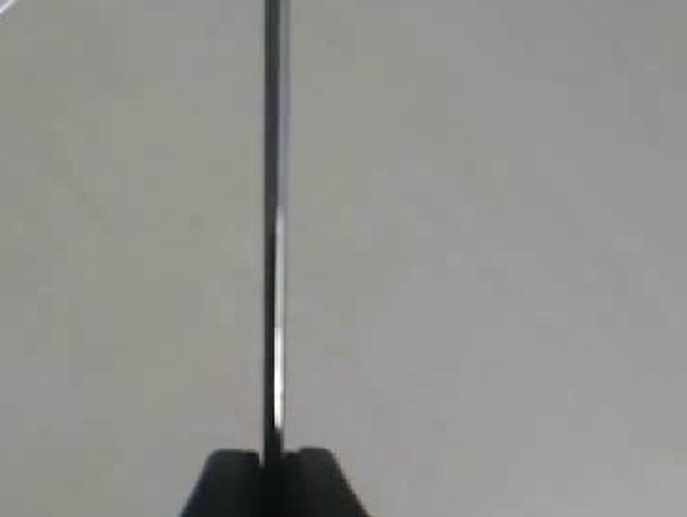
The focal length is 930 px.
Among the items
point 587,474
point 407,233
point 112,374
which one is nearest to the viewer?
point 112,374

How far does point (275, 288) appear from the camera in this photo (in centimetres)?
27.6

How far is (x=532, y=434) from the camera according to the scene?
0.304 m

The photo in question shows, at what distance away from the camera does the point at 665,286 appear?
312 mm

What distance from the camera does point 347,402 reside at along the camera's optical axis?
0.286 m

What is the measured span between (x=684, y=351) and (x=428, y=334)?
8.8cm

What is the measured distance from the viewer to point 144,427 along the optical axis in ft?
0.885

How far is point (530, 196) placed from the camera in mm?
297

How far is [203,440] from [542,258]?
0.119 meters

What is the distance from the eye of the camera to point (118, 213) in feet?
0.861

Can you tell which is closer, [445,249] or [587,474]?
[445,249]

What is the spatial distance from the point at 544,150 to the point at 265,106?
3.50 inches

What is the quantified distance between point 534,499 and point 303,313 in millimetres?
98

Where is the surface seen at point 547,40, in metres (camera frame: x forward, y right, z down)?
(0.294, 0.062, -0.067)

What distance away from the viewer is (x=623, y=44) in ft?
0.988

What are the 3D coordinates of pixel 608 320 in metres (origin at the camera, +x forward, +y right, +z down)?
(0.308, 0.084, 0.020)

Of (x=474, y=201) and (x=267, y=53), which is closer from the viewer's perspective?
(x=267, y=53)

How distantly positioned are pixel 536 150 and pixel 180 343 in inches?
4.91

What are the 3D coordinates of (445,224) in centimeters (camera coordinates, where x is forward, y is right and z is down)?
(29.0, 3.1, -1.0)

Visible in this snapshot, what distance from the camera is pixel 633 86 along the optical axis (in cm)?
30.3

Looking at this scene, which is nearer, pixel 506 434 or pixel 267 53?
pixel 267 53

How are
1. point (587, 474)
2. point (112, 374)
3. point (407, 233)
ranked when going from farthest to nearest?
1. point (587, 474)
2. point (407, 233)
3. point (112, 374)
